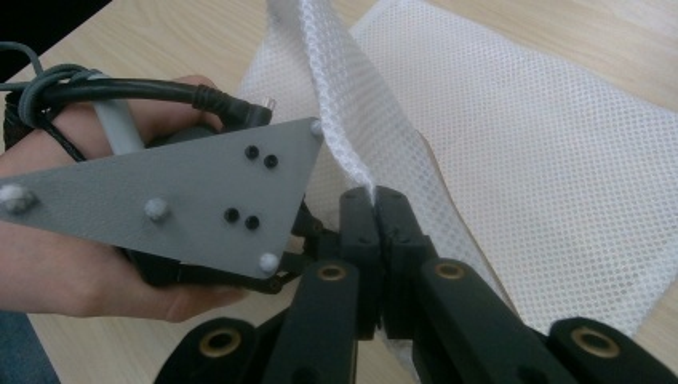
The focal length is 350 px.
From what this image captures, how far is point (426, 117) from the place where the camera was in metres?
0.27

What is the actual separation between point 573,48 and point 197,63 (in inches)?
12.95

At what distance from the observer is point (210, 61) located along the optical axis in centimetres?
33.8

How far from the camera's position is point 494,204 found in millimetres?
231

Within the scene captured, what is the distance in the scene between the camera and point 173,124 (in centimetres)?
14.9

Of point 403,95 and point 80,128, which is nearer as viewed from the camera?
point 80,128

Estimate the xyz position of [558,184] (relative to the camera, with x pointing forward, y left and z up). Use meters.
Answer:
(0.228, -0.145, 0.004)

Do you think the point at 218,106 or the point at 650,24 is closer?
the point at 218,106

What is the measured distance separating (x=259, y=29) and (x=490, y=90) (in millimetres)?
224

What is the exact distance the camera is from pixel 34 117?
0.13m

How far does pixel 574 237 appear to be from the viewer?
0.21 meters

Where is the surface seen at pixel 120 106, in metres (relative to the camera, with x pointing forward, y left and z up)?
(0.132, 0.083, 0.033)

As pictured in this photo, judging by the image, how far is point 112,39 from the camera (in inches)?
15.02

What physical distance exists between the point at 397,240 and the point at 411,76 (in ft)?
0.77

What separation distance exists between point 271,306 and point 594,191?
0.22m

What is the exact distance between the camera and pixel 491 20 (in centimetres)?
29.2

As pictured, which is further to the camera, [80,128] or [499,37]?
[499,37]
